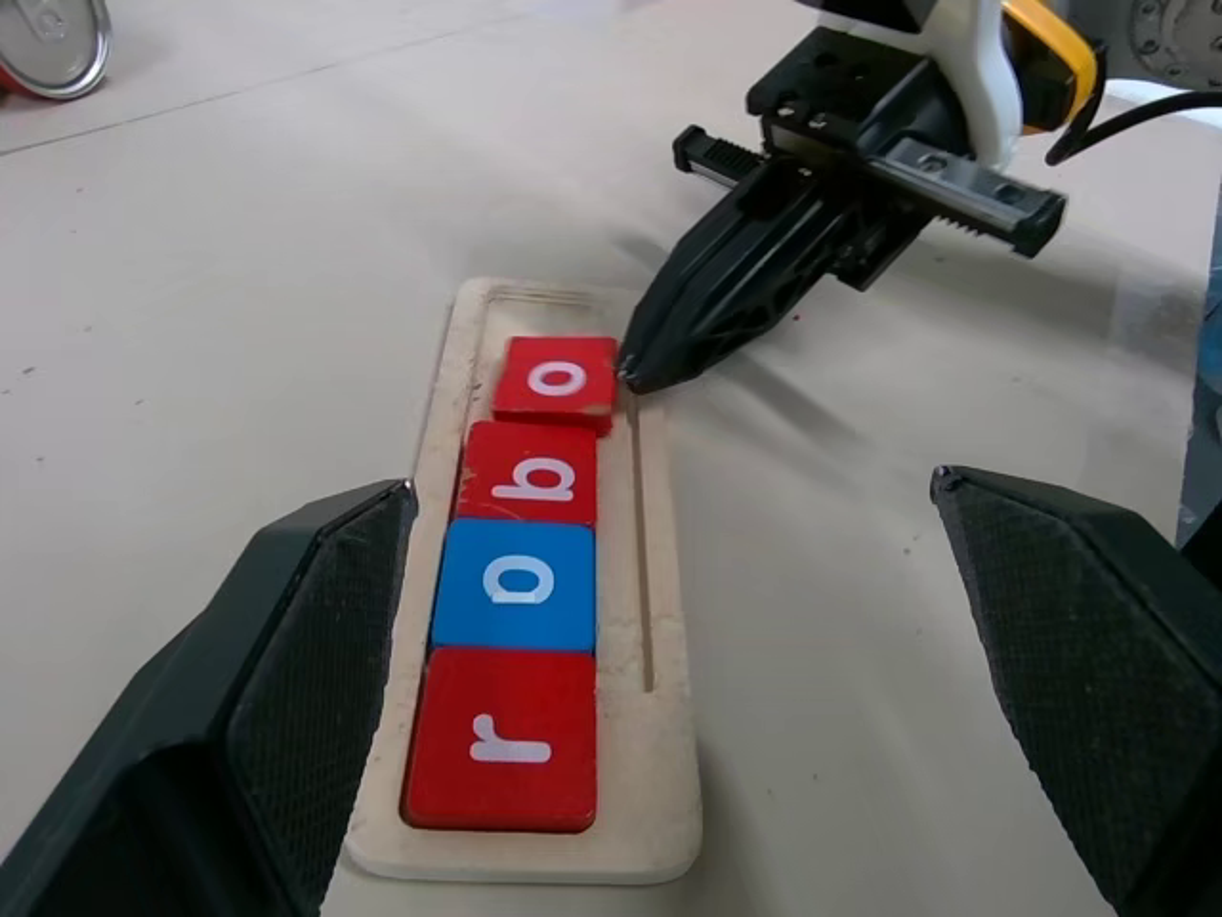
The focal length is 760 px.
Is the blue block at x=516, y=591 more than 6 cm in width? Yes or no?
no
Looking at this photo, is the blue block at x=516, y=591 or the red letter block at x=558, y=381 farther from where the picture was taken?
Looks like the red letter block.
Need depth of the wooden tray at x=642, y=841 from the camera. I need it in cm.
Close to 12.9 cm.
